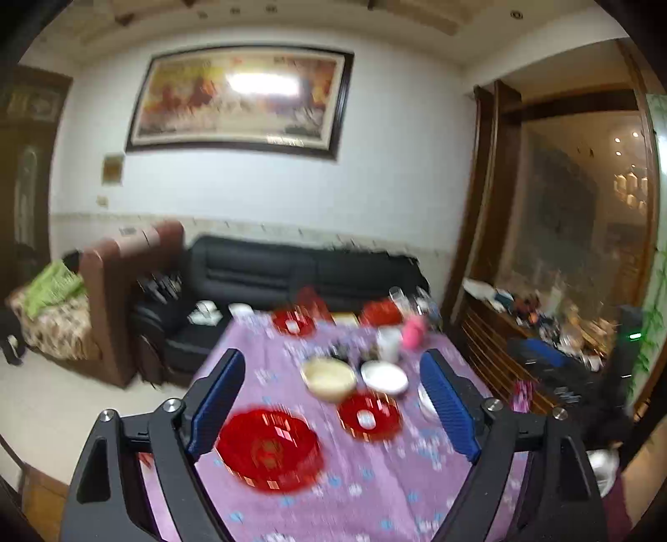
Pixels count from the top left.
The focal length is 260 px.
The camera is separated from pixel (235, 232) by 190.4 centimetres.
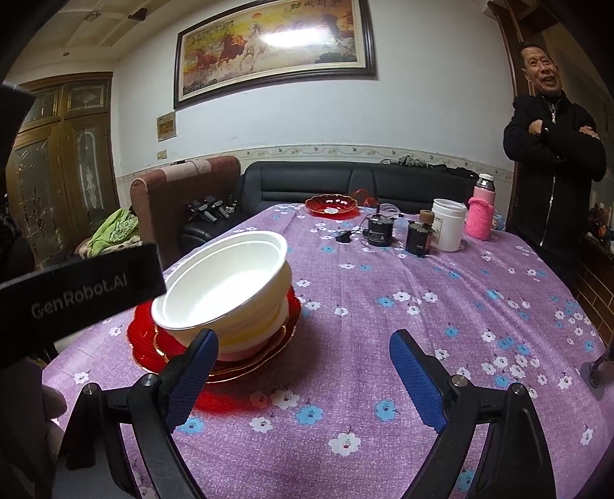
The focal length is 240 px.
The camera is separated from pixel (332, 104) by 147.1 centimetres.
